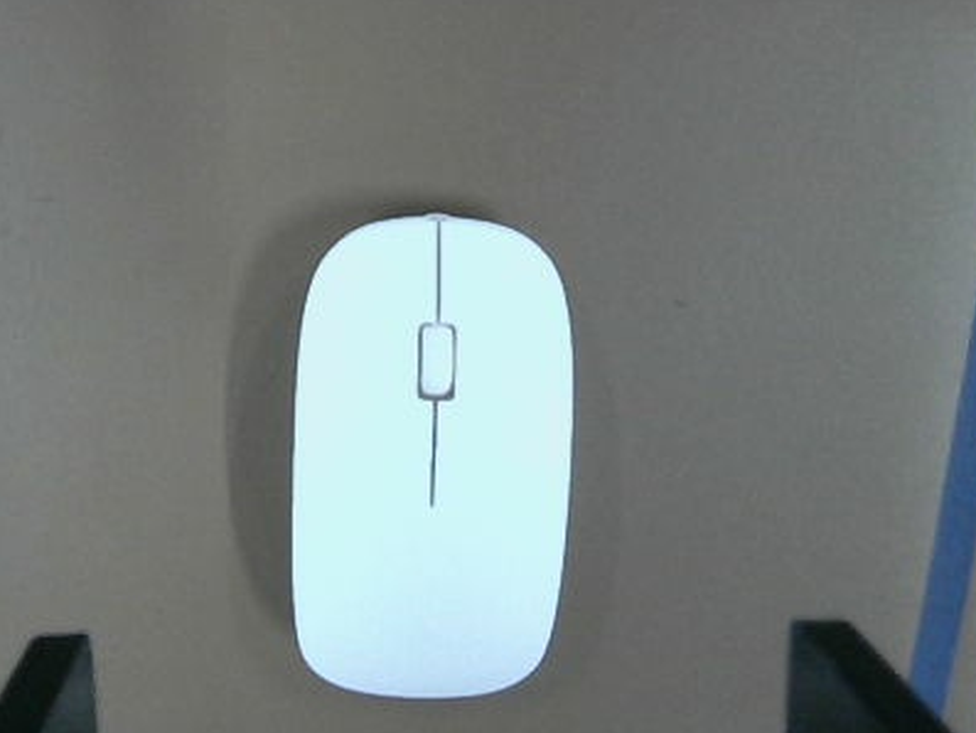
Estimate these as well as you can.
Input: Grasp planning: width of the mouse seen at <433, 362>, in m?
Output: 0.057 m.
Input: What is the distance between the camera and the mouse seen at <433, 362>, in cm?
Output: 23.1 cm.
